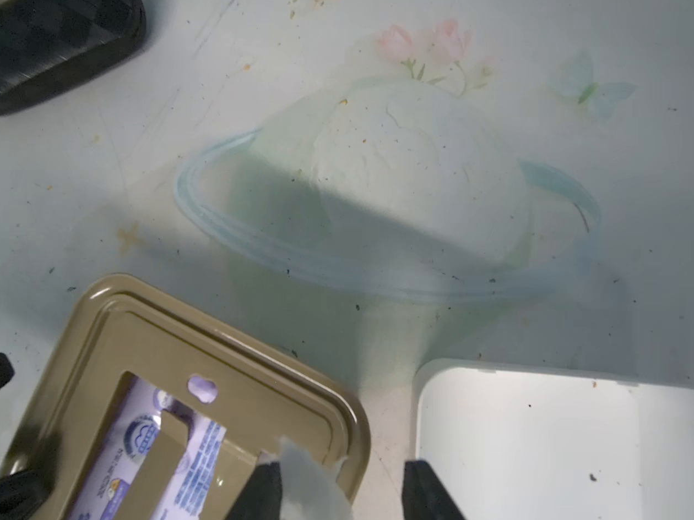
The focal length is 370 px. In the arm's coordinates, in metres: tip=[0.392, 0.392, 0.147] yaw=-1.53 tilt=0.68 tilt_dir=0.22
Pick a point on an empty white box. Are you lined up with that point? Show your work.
Empty white box: pixel (570, 467)
Going straight down, the gripper lands at: (365, 400)
Offset right in the picture: about 0.113 m
Offset up in the picture: about -0.030 m
Picture right, in the arm's axes = (cos(yaw), sin(yaw)) = (cos(-1.53), sin(-1.53)) = (0.041, -0.999)
Picture up, in the arm's axes = (-sin(yaw), cos(yaw)) = (0.999, 0.041)
Move = offset right * picture right + offset up * picture up = 0.113 * (0.041, -0.999) + (-0.030) * (0.999, 0.041) = (-0.025, -0.114) m
Goal = tip + move = (0.392, 0.392) + (-0.025, -0.114) = (0.367, 0.278) m
Distance to move = sqrt((-0.025)^2 + (-0.114)^2) = 0.117 m
Lined up (within 0.02 m)? 0.117 >= 0.02, so no
